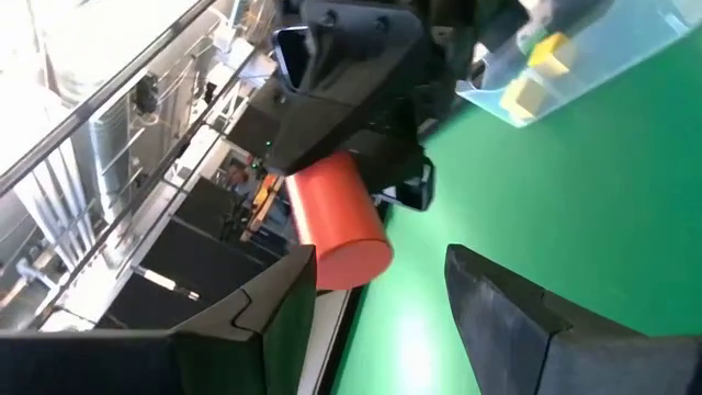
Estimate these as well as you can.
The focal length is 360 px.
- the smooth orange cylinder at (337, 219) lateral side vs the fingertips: Left.
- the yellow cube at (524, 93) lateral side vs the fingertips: Right.
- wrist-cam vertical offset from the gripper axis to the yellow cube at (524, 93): 3.5 centimeters up.
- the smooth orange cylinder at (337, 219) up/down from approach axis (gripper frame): 0.7 centimeters up.
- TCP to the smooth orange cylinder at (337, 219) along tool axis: 1.8 centimeters.
